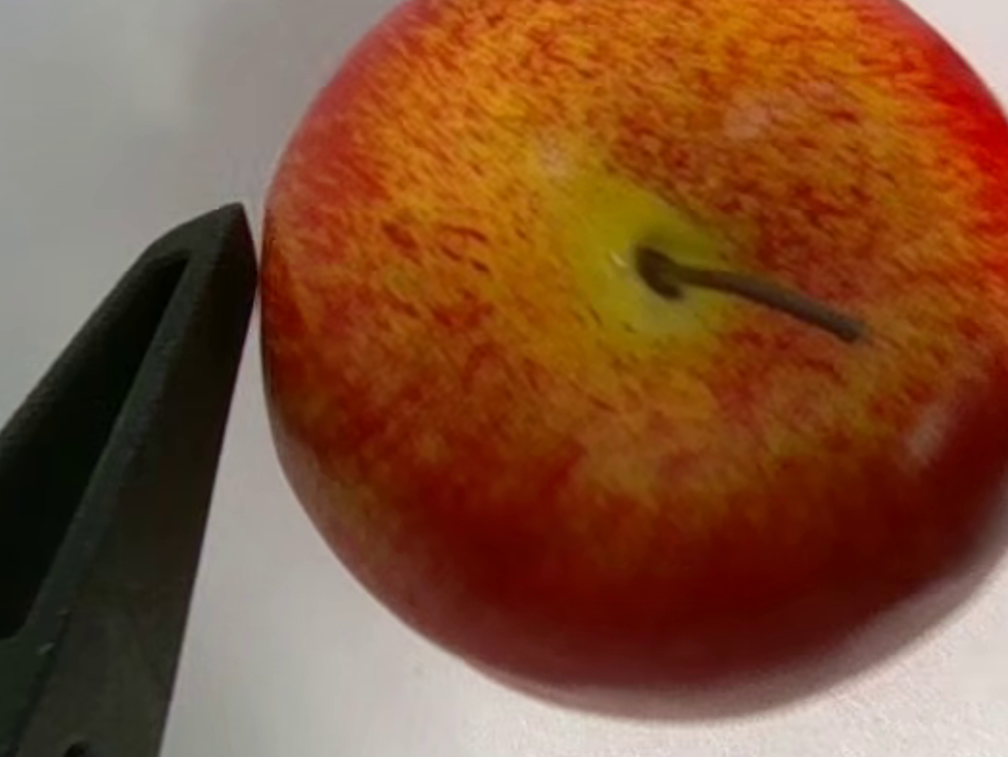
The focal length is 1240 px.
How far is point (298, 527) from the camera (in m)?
0.17
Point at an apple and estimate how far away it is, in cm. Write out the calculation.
Location: (669, 250)
Edges: (317, 527), (980, 85)
Size in pixels = sqrt((980 - 317)**2 + (527 - 85)**2) = 797 px
True size ~ 7.3 cm
Depth = focal length * true size / size in pixels = 1240 * 7.3 / 797 = 11.4 cm
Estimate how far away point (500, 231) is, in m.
0.11
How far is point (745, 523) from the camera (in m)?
0.10
